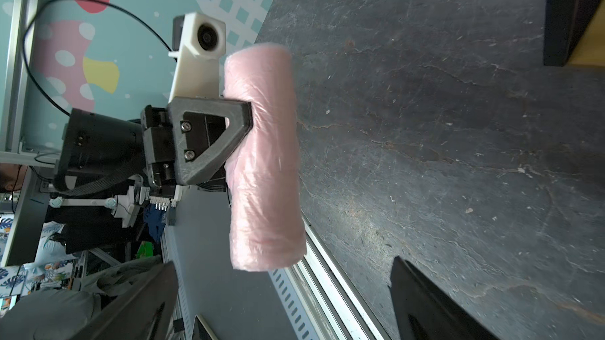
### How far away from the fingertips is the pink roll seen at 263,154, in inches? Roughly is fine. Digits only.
3

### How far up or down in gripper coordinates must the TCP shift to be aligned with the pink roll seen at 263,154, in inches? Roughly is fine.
up: 1

